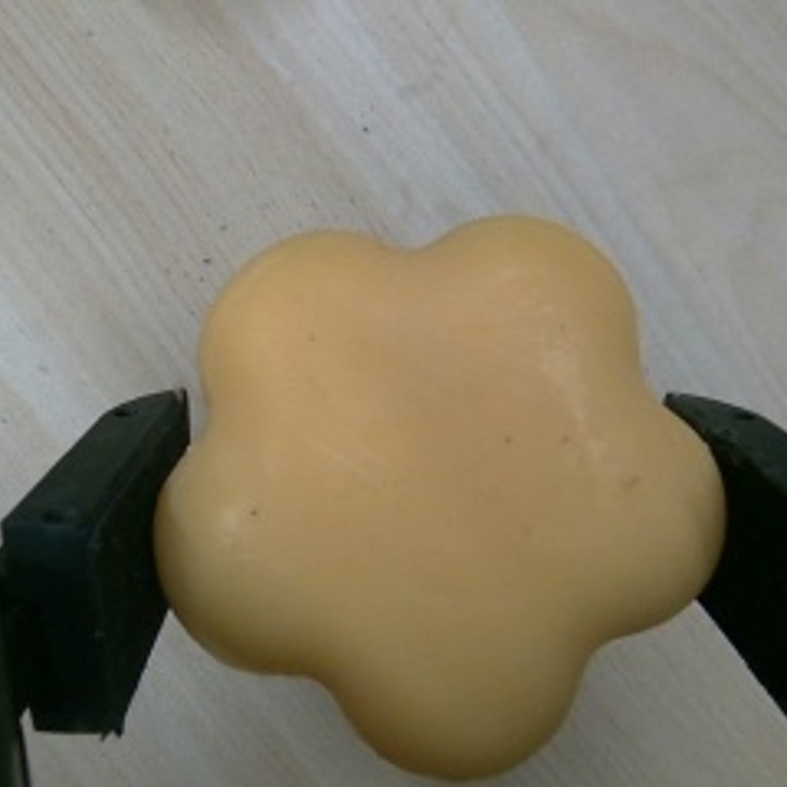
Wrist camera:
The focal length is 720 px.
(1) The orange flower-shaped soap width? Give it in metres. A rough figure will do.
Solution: approximately 0.06 meters
